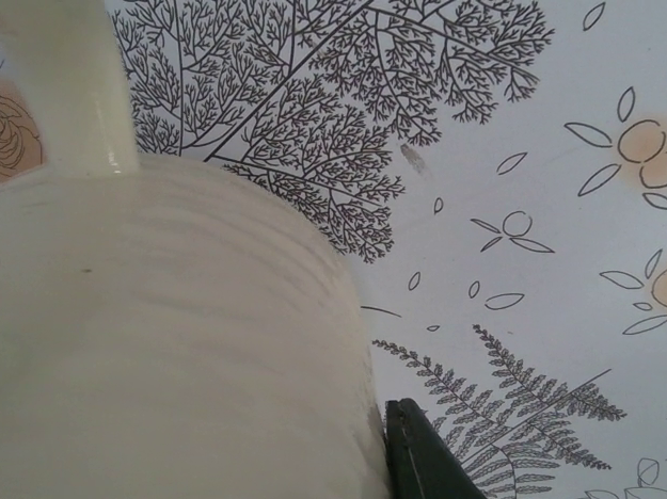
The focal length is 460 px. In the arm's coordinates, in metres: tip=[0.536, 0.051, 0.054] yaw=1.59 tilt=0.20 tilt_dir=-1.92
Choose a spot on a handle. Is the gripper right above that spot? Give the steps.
Handle: pixel (54, 32)
Going straight down, the gripper lands at: (386, 330)
Offset right in the image ~ -0.074 m
Offset up in the image ~ 0.078 m
Image right, in the arm's axes = (cos(yaw), sin(yaw)) = (cos(1.59), sin(1.59)) = (-0.019, 1.000)
Image up, in the arm's axes = (-sin(yaw), cos(yaw)) = (-1.000, -0.019)
Move = offset right * image right + offset up * image up = -0.074 * (-0.019, 1.000) + 0.078 * (-1.000, -0.019) = (-0.077, -0.075) m
New position = tip + move = (0.536, 0.051) + (-0.077, -0.075) = (0.459, -0.024) m
Length of the move = sqrt((-0.077)**2 + (-0.075)**2) = 0.107 m
Lined up (within 0.02 m)? 0.107 >= 0.02, so no
